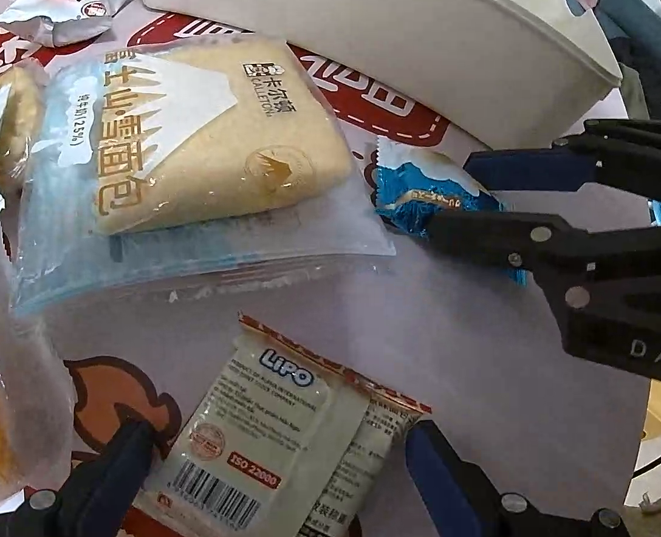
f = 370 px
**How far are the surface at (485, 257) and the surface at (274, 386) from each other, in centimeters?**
Approximately 8.2 centimeters

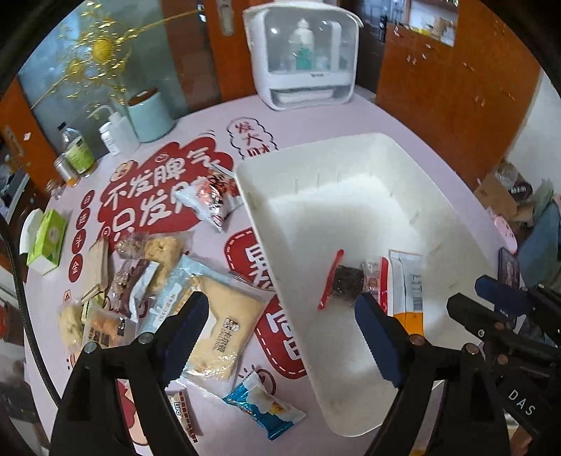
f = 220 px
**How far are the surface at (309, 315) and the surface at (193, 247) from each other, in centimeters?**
Approximately 18.8 centimeters

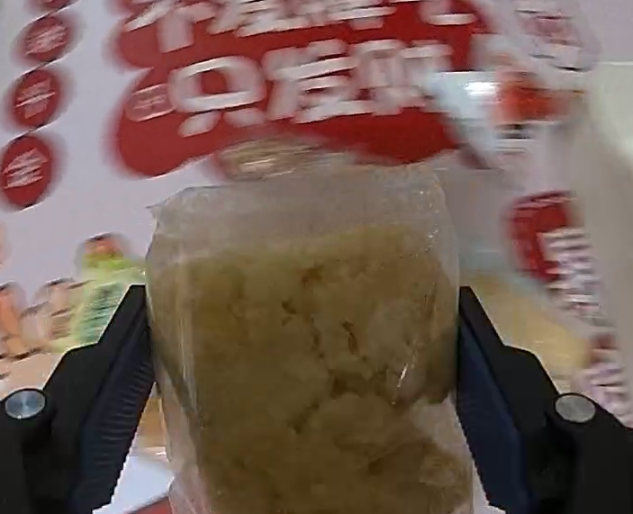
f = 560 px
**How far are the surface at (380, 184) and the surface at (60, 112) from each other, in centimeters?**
Approximately 34.7 centimeters

